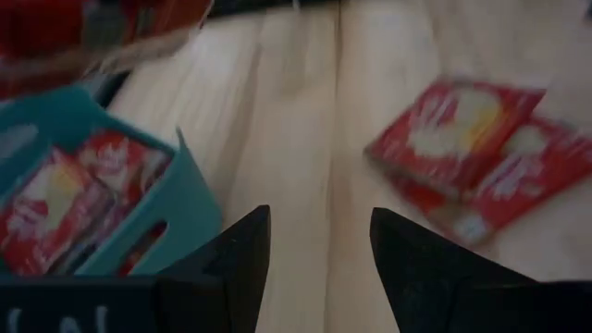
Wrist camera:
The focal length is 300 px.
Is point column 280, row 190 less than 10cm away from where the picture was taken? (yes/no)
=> no
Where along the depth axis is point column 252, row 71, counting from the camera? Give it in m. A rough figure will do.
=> 0.45m
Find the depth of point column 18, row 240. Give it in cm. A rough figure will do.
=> 26cm
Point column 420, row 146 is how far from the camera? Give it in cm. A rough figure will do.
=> 28cm
